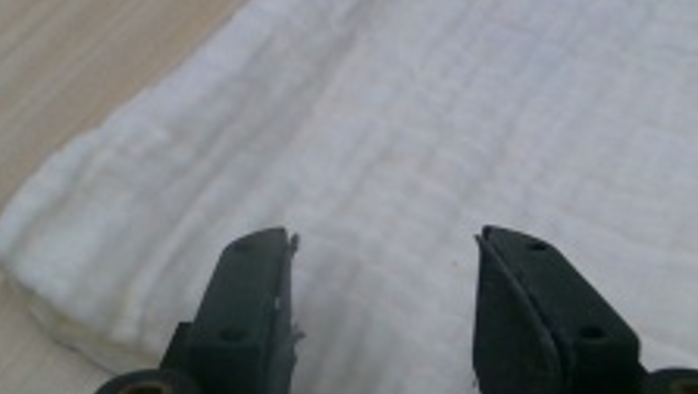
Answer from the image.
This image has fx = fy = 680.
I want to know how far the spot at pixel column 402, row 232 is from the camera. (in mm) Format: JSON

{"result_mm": 154}

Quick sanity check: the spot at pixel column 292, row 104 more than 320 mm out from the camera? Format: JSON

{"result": false}

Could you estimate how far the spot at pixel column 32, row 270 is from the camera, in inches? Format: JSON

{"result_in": 5.3}

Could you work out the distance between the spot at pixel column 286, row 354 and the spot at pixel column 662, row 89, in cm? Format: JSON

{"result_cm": 15.1}

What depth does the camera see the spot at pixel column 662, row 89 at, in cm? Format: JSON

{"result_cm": 19.4}

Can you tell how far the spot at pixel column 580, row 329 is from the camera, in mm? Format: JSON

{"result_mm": 76}

